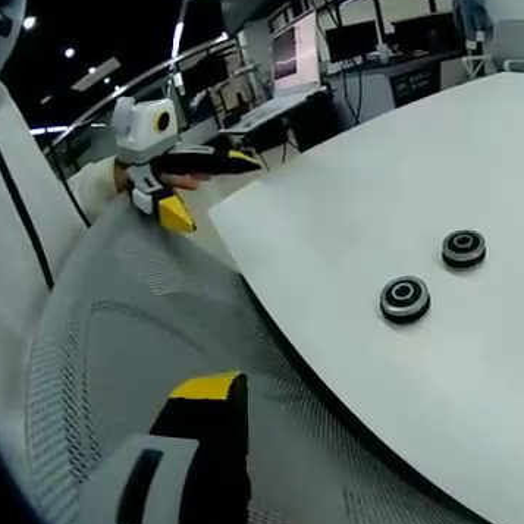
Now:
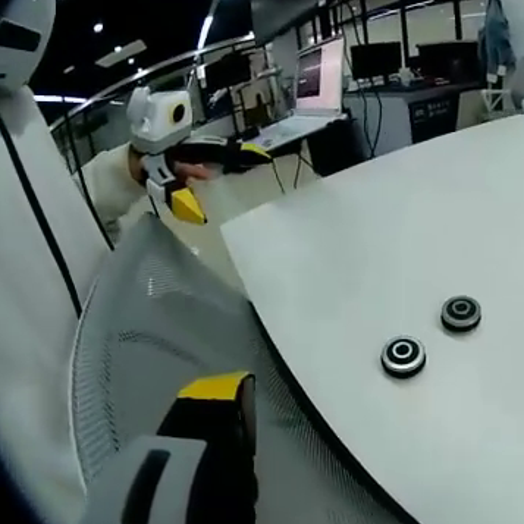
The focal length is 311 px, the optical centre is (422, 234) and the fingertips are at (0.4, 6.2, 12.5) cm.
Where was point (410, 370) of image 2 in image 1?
[413, 313]
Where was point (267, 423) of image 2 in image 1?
[262, 394]
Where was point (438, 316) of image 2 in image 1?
[438, 253]
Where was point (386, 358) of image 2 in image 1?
[386, 302]
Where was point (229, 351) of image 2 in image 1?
[221, 335]
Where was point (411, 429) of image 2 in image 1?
[420, 379]
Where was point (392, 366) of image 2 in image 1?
[392, 310]
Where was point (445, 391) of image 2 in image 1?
[451, 335]
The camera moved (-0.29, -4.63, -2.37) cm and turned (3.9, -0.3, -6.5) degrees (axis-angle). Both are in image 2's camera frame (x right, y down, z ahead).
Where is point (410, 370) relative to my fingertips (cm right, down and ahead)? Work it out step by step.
In image 1: (413, 313)
Lens distortion: too large to triangulate
Estimated depth: about 27.0 cm
Right of the camera: about -1.1 cm
Down from the camera: about 12.7 cm
From the fingertips = (right, down, depth) - fingertips = (-1.1, 12.7, 27.0) - (0.4, 6.2, 12.5) = (-1.5, 6.5, 14.5) cm
Between the fingers? no
